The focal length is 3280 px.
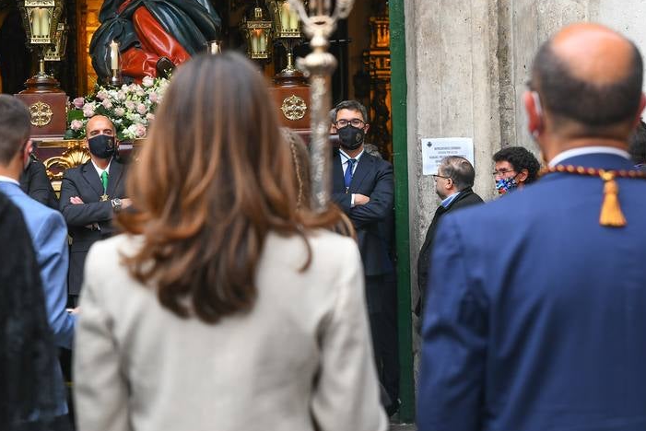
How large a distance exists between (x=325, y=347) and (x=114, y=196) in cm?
1201

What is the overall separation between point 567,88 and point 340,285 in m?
0.66

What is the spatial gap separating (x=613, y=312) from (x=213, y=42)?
57.3 feet

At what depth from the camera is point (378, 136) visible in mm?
31472

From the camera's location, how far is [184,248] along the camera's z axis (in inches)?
231

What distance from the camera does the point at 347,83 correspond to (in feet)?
107

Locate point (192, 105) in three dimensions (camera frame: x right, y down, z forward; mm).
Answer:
(-239, -201, 5970)

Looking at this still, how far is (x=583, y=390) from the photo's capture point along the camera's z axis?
241 inches

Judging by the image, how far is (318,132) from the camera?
8.48 meters

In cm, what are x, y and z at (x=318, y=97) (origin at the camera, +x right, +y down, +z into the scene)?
(-1, -31, 851)

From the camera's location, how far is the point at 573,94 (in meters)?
6.34

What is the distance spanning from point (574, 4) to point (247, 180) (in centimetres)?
1174

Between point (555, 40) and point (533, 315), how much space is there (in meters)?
0.58

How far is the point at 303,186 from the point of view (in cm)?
902

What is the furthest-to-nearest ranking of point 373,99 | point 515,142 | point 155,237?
point 373,99, point 515,142, point 155,237

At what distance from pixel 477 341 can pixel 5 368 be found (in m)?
0.90

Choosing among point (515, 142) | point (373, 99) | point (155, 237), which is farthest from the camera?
point (373, 99)

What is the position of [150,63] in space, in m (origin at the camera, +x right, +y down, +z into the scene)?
(-1.23, -1.09, 23.34)

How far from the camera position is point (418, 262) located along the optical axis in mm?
18058

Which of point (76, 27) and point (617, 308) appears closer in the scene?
point (617, 308)

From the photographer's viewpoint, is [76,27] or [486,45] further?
[76,27]

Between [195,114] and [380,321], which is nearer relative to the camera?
[195,114]

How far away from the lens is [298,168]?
9.11 meters
